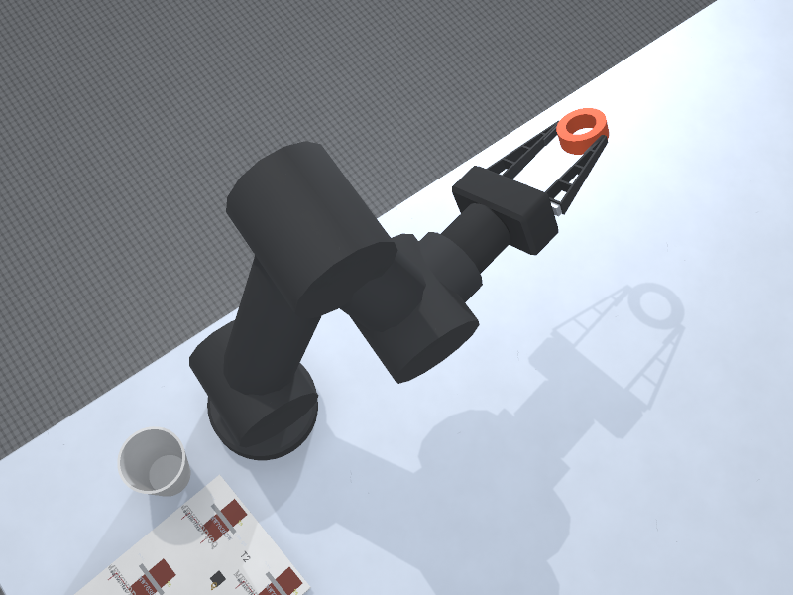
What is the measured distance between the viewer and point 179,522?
99.3cm

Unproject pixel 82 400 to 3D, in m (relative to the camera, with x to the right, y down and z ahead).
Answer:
(-0.617, 0.202, 1.697)

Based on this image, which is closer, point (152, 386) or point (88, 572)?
point (88, 572)

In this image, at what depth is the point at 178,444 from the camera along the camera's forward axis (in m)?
0.955

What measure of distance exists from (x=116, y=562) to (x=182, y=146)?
1144 millimetres

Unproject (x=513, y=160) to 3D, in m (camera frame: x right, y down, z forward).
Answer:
(0.126, -0.148, 0.929)

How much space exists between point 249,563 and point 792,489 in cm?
65.5

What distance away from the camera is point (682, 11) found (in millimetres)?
2107

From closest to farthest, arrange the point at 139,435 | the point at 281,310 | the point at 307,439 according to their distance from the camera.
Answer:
the point at 281,310
the point at 139,435
the point at 307,439

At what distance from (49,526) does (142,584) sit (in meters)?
0.133

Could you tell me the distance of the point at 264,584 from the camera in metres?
0.972

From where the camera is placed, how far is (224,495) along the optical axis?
100.6 centimetres

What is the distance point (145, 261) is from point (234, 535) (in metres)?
0.953

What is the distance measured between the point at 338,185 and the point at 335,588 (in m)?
0.517

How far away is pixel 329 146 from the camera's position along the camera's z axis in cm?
192.9

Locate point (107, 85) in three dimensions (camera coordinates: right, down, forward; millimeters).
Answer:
(-657, -481, 1962)

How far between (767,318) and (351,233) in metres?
0.702

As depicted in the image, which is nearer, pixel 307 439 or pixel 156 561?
pixel 156 561

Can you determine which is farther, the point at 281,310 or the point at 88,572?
the point at 88,572

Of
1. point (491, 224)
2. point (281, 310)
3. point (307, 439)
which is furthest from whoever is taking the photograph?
point (307, 439)

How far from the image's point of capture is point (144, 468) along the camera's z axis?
39.49 inches

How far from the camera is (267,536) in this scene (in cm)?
99.1

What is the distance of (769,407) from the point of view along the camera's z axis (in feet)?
3.556
